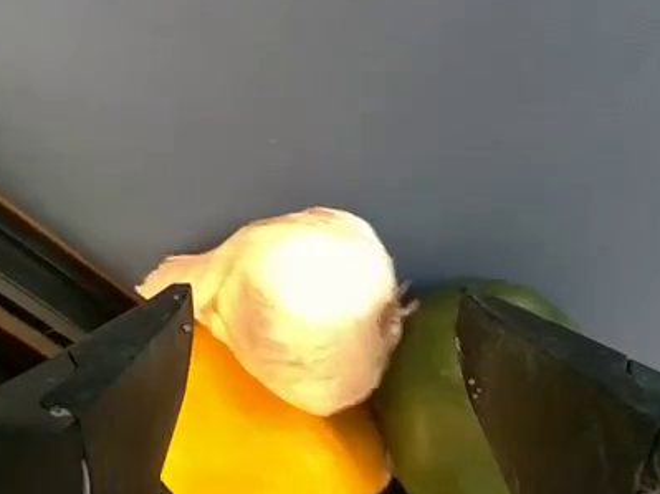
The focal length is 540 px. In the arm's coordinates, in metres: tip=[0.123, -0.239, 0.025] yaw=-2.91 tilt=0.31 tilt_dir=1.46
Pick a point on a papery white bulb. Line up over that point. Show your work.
Papery white bulb: at (293, 306)
Where the gripper would land: (308, 290)
Offset right in the picture ≈ -0.003 m
Offset up in the picture ≈ -0.003 m
Picture right, in the arm's axes = (cos(yaw), sin(yaw)) = (cos(-2.91), sin(-2.91)) = (-0.973, -0.230)
Picture up, in the arm's axes = (-sin(yaw), cos(yaw)) = (0.230, -0.973)
Move = offset right * picture right + offset up * picture up = -0.003 * (-0.973, -0.230) + (-0.003) * (0.230, -0.973) = (0.002, 0.004) m
Goal = tip + move = (0.123, -0.239) + (0.002, 0.004) = (0.125, -0.235) m
Length of the move = sqrt(0.002^2 + 0.004^2) = 0.004 m
Lined up before the move (within 0.02 m)? 0.004 < 0.02, so yes
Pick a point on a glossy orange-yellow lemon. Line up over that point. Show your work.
Glossy orange-yellow lemon: at (262, 433)
Where the gripper would land: (308, 290)
Offset right in the picture ≈ -0.008 m
Offset up in the picture ≈ -0.036 m
Picture right, in the arm's axes = (cos(yaw), sin(yaw)) = (cos(-2.91), sin(-2.91)) = (-0.973, -0.230)
Picture up, in the arm's axes = (-sin(yaw), cos(yaw)) = (0.230, -0.973)
Move = offset right * picture right + offset up * picture up = -0.008 * (-0.973, -0.230) + (-0.036) * (0.230, -0.973) = (0.000, 0.037) m
Goal = tip + move = (0.123, -0.239) + (0.000, 0.037) = (0.123, -0.202) m
Length of the move = sqrt(0.000^2 + 0.037^2) = 0.037 m
Lined up before the move (within 0.02 m)? 0.037 >= 0.02, so no
